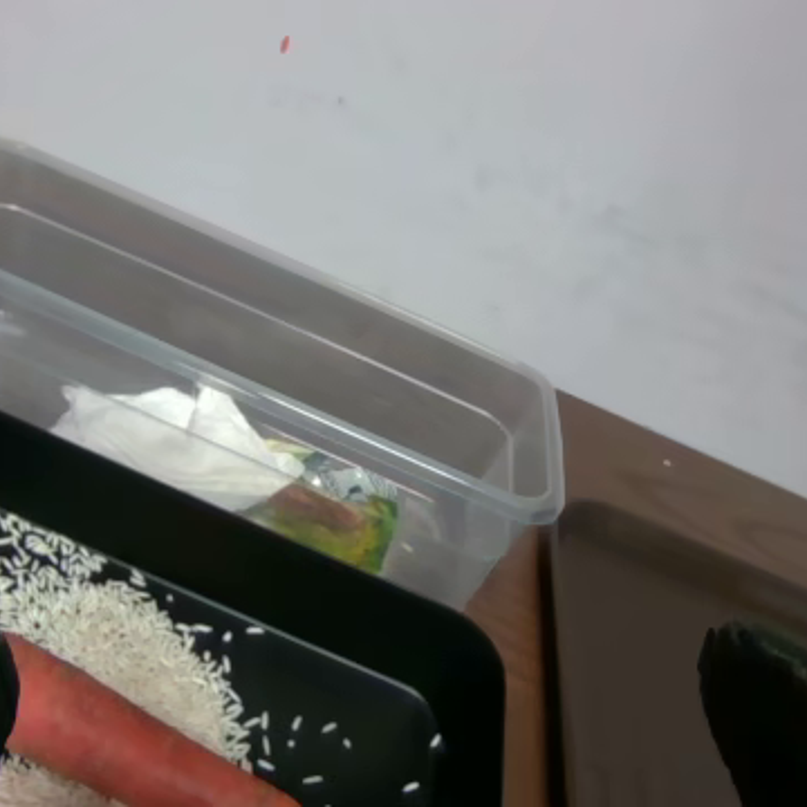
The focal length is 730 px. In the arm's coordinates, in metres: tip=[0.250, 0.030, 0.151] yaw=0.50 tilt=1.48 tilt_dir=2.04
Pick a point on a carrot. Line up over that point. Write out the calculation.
Carrot: pixel (124, 729)
Going straight down, the gripper lands: below the picture
Offset right in the picture ≈ -0.021 m
Offset up in the picture ≈ 0.070 m
Picture right, in the arm's axes = (cos(yaw), sin(yaw)) = (cos(0.50), sin(0.50)) = (0.878, 0.479)
Picture up, in the arm's axes = (-sin(yaw), cos(yaw)) = (-0.479, 0.878)
Move = offset right · picture right + offset up · picture up = -0.021 · (0.878, 0.479) + 0.070 · (-0.479, 0.878) = (-0.052, 0.051) m
New position = tip + move = (0.250, 0.030) + (-0.052, 0.051) = (0.198, 0.081) m
Distance to move = √((-0.052)² + 0.051²) = 0.073 m
Lined up before the move (within 0.02 m)? 0.073 ≥ 0.02, so no
